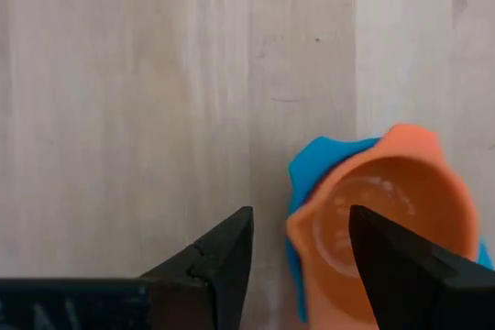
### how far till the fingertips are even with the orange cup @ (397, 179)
0.8 cm

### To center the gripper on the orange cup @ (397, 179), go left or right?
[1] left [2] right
2

